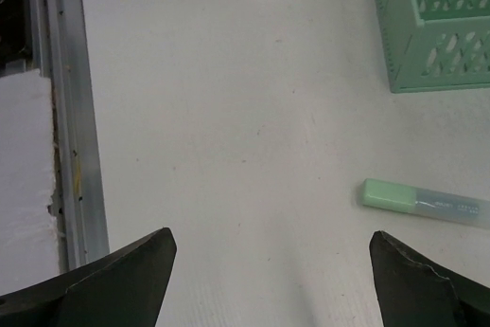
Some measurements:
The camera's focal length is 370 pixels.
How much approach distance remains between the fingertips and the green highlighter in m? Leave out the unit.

0.112

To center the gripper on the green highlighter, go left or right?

right

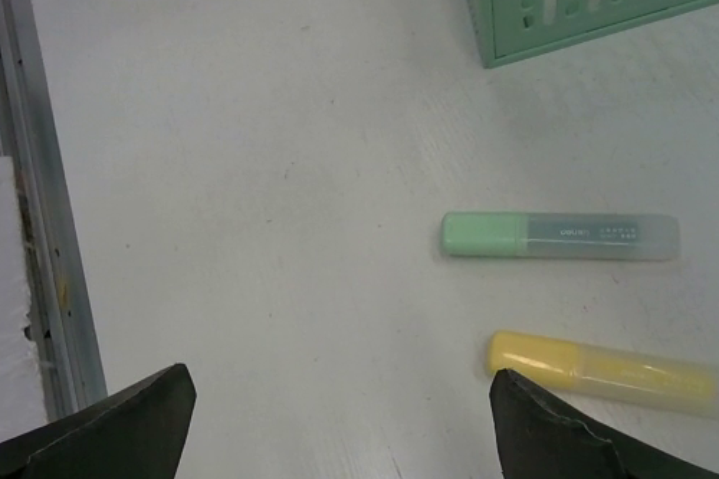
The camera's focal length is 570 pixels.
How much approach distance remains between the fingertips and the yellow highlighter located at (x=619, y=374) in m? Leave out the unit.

0.066

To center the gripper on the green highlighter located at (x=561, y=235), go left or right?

right

